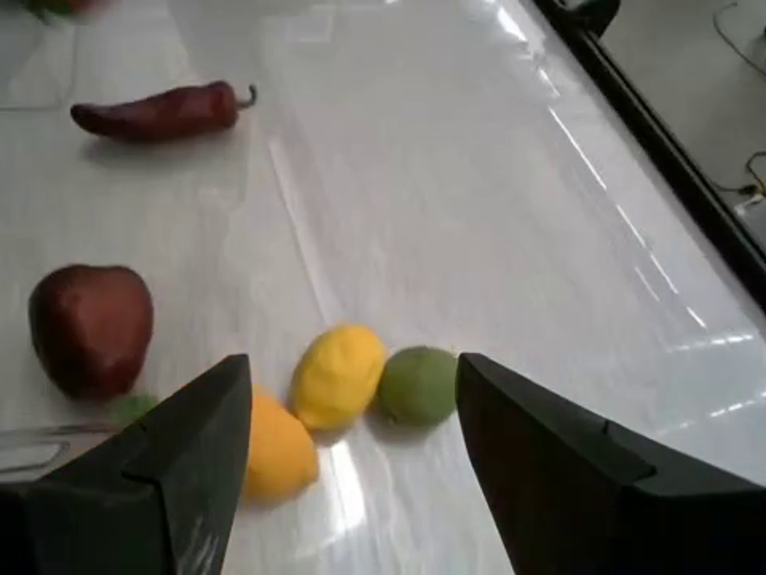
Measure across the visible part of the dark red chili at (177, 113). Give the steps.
Real size: about 14.8 cm
Opposite edges: (84, 129), (254, 101)
Size in the image = sqrt((254 - 84)^2 + (129 - 101)^2) = 172 px
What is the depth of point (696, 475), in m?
0.060
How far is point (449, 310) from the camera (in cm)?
38.4
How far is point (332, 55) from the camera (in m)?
0.528
